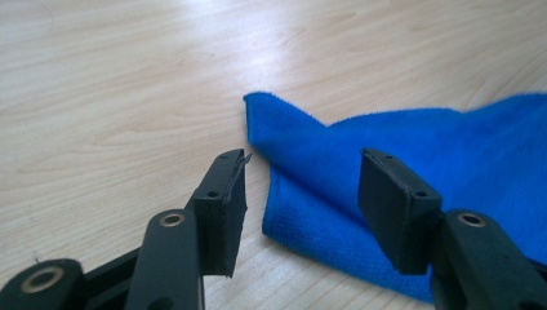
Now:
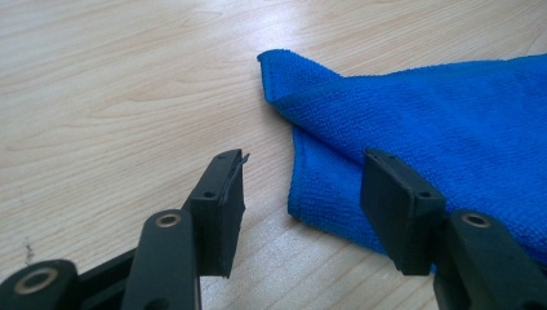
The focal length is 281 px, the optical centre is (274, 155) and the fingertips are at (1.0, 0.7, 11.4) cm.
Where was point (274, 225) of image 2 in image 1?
[254, 243]
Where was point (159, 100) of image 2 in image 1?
[157, 130]
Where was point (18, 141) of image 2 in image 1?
[29, 164]
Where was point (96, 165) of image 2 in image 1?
[99, 188]
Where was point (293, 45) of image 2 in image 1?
[276, 86]
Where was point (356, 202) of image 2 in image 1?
[320, 224]
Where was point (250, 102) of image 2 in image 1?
[237, 135]
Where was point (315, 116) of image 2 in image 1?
[291, 154]
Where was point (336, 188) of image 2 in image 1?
[302, 213]
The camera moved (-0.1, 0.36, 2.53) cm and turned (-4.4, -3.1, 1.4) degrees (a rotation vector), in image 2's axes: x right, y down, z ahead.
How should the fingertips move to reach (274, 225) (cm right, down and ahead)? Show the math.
In image 1: (254, 243)
Lens distortion: small
Without the rotation = (254, 243) rotated by (4.4, 3.1, -1.4) degrees = (271, 220)
Parallax in y = 220 − 225 = -5 px, too small to triangulate
Depth ≈ 12.8 cm
Right of the camera = (x − centre x) × depth / focal length = (274 − 274) × 12.8 / 281 = 0.0 cm
Down from the camera = (y − centre y) × depth / focal length = (225 − 155) × 12.8 / 281 = 3.2 cm
Offset = (right, down, depth) − fingertips = (0.0, 3.2, 12.8) − (1.0, 0.7, 11.4) = (-1.0, 2.5, 1.4) cm
Between the fingers? no
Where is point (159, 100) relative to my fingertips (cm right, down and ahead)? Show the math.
In image 1: (157, 130)
Lens distortion: small
Without the rotation = (157, 130) rotated by (4.4, 3.1, -1.4) degrees = (173, 111)
Parallax in x = 173 − 159 = 14 px
Pixels from centre = 173 − 274 = -101 px
Depth = (focal length × move right − pixels from centre × move ahead) / parallax = (281 × (-0.1) − (-101) × 2.53) / 14 = (-28.1 − (-255.53)) / 14 = 227.43 / 14 = 16.2 cm
Right of the camera = (x − centre x) × depth / focal length = (159 − 274) × 16.2 / 281 = -6.6 cm
Down from the camera = (y − centre y) × depth / focal length = (100 − 155) × 16.2 / 281 = -3.2 cm
Offset = (right, down, depth) − fingertips = (-6.6, -3.2, 16.2) − (1.0, 0.7, 11.4) = (-7.6, -3.9, 4.8) cm
Between the fingers? no
